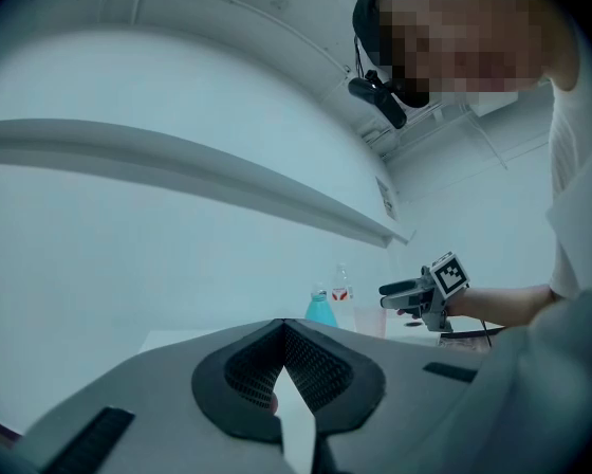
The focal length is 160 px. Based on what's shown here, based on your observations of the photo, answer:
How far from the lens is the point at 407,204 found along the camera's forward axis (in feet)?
7.873

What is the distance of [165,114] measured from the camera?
477 mm

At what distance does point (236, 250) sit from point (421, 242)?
8.585ft

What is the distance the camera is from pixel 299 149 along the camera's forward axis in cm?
100.0

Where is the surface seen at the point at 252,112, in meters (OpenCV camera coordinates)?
(-0.255, -0.773, 0.826)

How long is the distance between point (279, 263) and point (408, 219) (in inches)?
97.78

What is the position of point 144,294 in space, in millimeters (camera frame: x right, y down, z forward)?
(-546, 208, 413)

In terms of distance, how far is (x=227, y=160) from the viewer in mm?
670

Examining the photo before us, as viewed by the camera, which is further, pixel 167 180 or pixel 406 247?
pixel 406 247

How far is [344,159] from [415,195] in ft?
5.788

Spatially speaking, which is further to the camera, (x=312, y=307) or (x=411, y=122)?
(x=411, y=122)

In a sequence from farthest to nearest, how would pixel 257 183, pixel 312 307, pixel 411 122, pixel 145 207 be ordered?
pixel 411 122 > pixel 257 183 > pixel 145 207 > pixel 312 307

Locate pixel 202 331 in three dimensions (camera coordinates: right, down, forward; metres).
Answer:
(-0.321, 0.330, 0.448)

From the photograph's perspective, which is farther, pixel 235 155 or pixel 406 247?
pixel 406 247

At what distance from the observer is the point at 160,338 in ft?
1.032

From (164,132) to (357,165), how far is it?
5.696 ft

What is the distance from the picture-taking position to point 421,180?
90.08 inches

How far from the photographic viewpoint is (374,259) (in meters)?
1.580

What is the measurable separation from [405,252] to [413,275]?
371 millimetres

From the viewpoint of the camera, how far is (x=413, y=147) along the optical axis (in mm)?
2417

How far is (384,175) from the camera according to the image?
2398mm

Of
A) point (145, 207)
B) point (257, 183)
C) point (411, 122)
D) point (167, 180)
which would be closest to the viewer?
point (145, 207)

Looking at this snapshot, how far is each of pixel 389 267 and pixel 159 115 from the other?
7.797 ft
